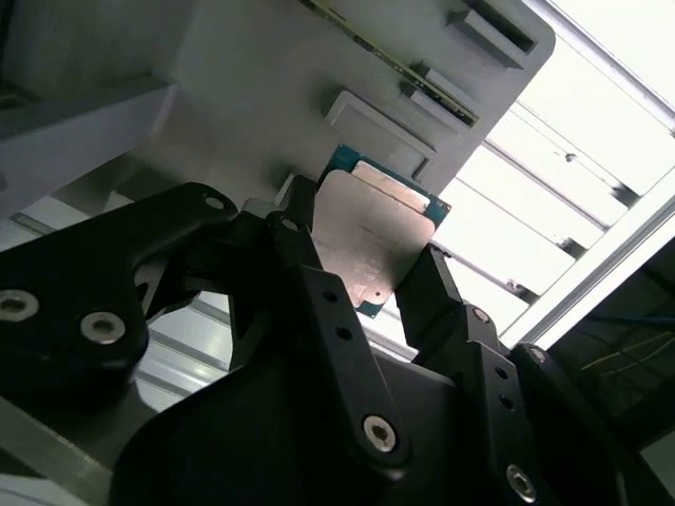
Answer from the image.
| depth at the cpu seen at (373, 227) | 5.5 inches |
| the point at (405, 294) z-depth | 5.8 inches |
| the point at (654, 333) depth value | 50.6 inches |
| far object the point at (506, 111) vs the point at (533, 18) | The point at (506, 111) |
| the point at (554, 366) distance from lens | 4.3 inches |
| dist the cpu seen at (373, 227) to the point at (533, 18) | 4.5 inches |
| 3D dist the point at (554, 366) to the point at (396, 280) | 2.3 inches |
